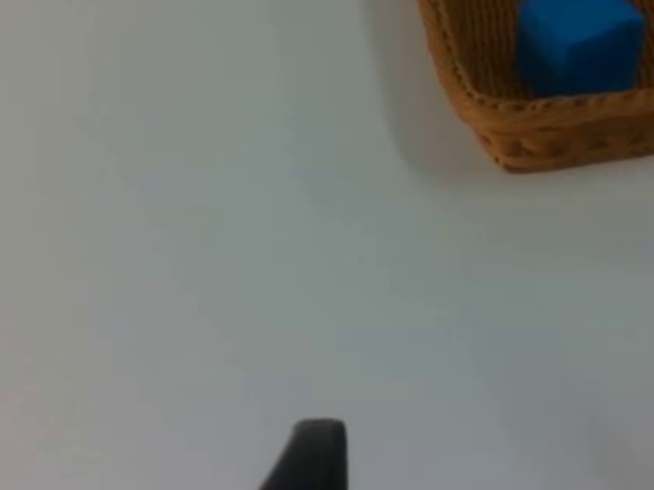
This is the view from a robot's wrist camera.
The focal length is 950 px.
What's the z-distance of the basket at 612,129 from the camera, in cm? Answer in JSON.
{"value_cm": 48.7}
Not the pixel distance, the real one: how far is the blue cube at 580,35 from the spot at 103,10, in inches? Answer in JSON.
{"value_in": 12.7}
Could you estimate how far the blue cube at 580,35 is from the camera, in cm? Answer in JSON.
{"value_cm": 49.9}
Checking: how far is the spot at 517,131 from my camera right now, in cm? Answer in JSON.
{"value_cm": 47.5}
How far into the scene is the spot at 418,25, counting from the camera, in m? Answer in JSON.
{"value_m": 0.612}
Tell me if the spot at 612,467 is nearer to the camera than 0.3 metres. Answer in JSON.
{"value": false}
